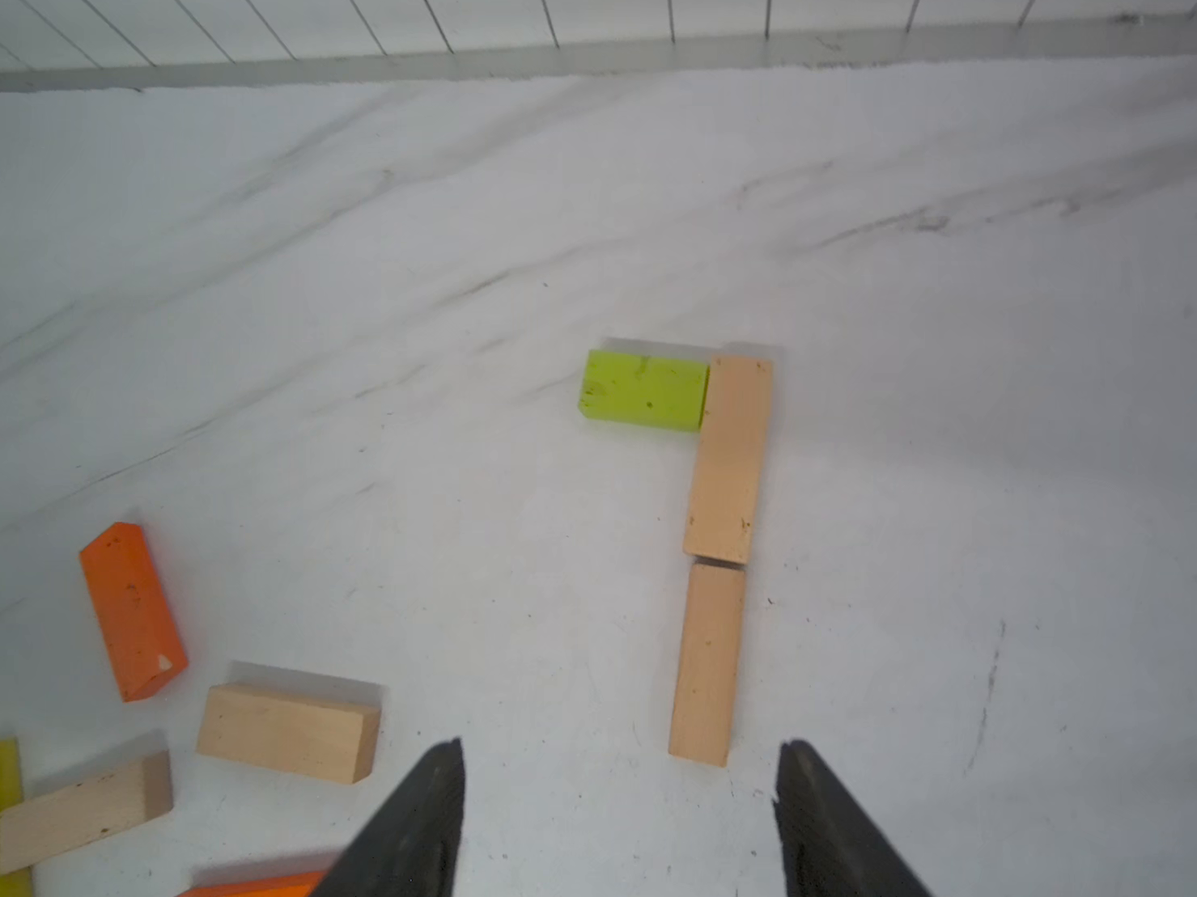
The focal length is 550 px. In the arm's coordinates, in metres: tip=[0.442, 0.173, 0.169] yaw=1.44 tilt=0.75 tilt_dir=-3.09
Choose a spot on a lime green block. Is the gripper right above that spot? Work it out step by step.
Lime green block: pixel (645, 390)
Where the gripper would land: (677, 686)
Offset right in the picture ≈ -0.013 m
Offset up in the picture ≈ 0.122 m
Picture right, in the arm's axes = (cos(yaw), sin(yaw)) = (cos(1.44), sin(1.44)) = (0.130, 0.991)
Picture up, in the arm's axes = (-sin(yaw), cos(yaw)) = (-0.991, 0.130)
Move = offset right × picture right + offset up × picture up = -0.013 × (0.130, 0.991) + 0.122 × (-0.991, 0.130) = (-0.123, 0.003) m
New position = tip + move = (0.442, 0.173) + (-0.123, 0.003) = (0.319, 0.176) m
Length of the move = √((-0.123)² + 0.003²) = 0.123 m
Lined up (within 0.02 m)? 0.123 ≥ 0.02, so no
